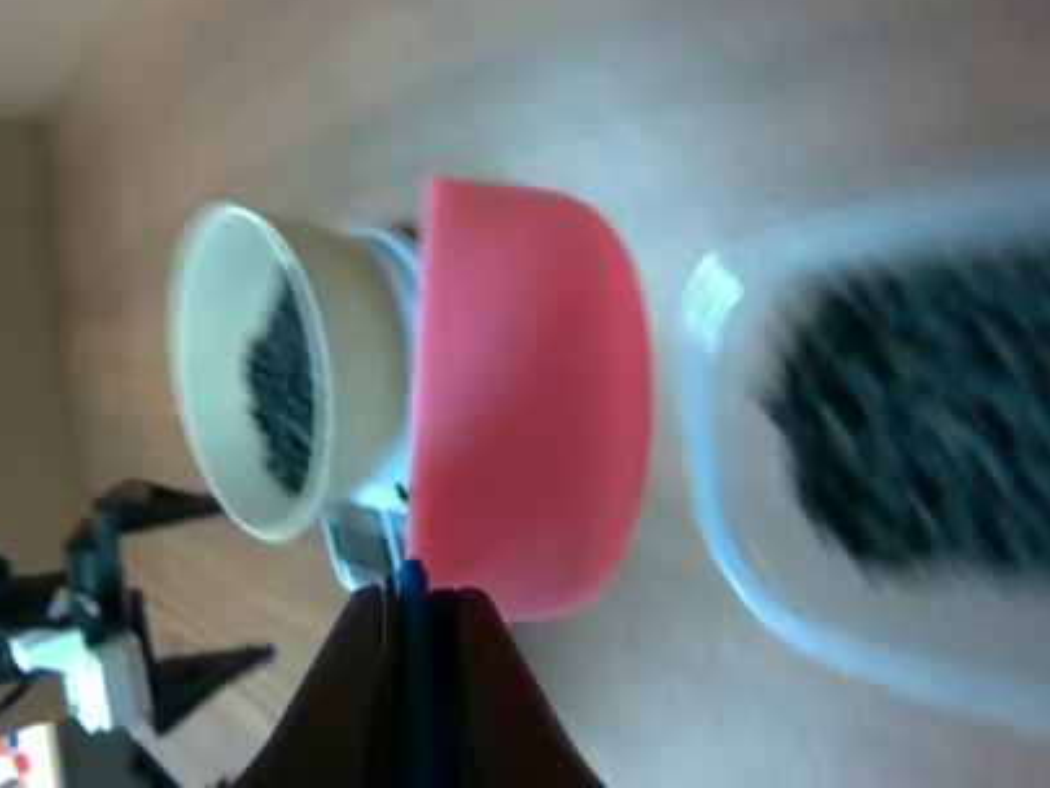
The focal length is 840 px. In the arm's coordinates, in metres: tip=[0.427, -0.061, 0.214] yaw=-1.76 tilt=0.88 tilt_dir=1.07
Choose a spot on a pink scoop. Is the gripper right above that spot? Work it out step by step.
Pink scoop: at (517, 361)
Going straight down, the gripper lands at: (985, 366)
Error right in the image: about -0.016 m
Error up in the image: about 0.022 m
Image right, in the arm's axes = (cos(yaw), sin(yaw)) = (cos(-1.76), sin(-1.76)) = (-0.188, -0.982)
Image up, in the arm's axes = (-sin(yaw), cos(yaw)) = (0.982, -0.188)
Move = error right * image right + error up * image up = -0.016 * (-0.188, -0.982) + 0.022 * (0.982, -0.188) = (0.025, 0.012) m
Goal = tip + move = (0.427, -0.061) + (0.025, 0.012) = (0.452, -0.049) m
Length of the move = sqrt(0.025^2 + 0.012^2) = 0.028 m
Lined up (within 0.02 m)? 0.028 >= 0.02, so no
